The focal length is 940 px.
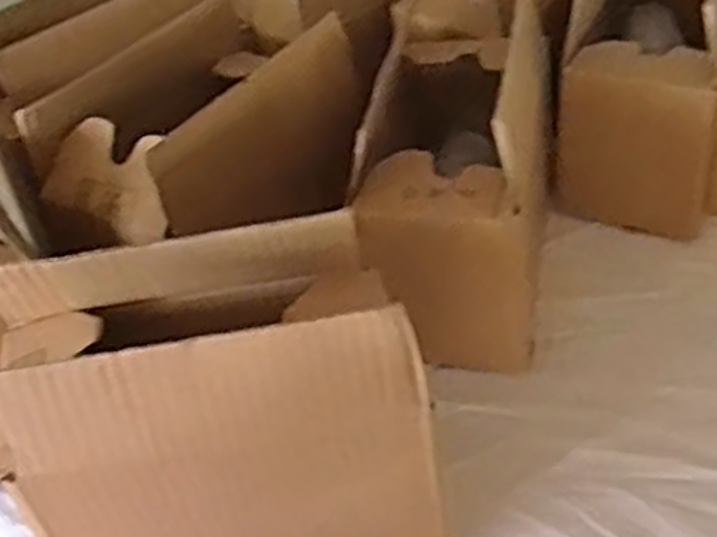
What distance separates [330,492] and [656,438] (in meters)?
0.192

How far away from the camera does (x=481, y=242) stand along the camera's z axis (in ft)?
1.628

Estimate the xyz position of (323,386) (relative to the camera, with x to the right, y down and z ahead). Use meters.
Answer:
(-0.013, 0.046, 0.369)

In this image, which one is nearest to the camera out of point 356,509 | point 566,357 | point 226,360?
point 226,360

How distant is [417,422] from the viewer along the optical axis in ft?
1.263

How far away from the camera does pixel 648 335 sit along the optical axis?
552mm

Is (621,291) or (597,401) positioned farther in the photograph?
(621,291)

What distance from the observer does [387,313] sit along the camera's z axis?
362 millimetres

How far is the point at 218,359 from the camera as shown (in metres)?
0.363

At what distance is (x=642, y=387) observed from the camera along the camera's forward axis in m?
0.519

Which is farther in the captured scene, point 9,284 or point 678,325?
point 678,325

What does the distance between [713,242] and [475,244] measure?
0.204 metres

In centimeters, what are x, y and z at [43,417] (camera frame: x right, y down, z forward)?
(-12.2, 5.8, 37.4)

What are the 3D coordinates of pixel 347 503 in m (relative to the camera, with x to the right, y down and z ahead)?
(-0.004, 0.104, 0.414)

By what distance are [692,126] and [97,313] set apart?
35.3 centimetres

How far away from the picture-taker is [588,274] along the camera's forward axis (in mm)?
601

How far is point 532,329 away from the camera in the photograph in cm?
55.7

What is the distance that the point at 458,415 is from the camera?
52.2 cm

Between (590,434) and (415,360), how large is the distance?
0.567 ft

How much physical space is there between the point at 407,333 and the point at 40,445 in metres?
0.152

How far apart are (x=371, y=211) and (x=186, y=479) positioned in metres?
0.171

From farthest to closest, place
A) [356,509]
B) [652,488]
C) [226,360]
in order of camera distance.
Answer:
[652,488]
[356,509]
[226,360]

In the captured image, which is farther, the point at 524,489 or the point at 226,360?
the point at 524,489
